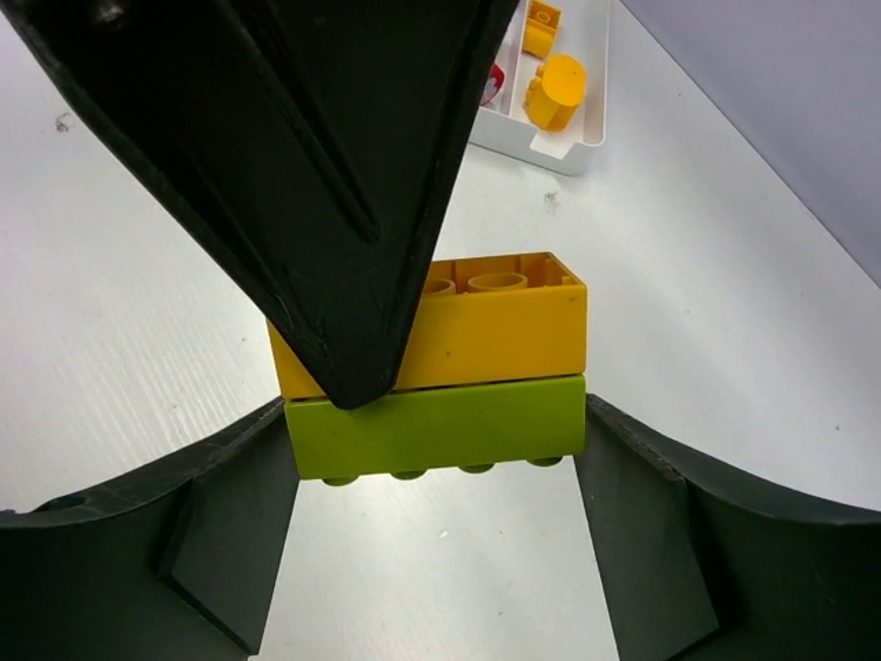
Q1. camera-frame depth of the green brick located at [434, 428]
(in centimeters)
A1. 11.9 centimetres.

